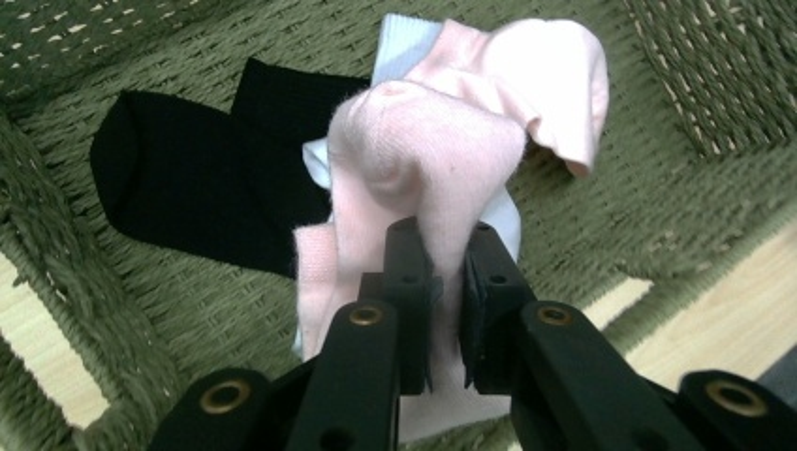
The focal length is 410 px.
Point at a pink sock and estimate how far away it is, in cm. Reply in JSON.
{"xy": [523, 70], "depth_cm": 22.5}
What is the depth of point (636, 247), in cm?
22.6
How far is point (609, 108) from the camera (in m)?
0.286
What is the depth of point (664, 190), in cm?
28.1
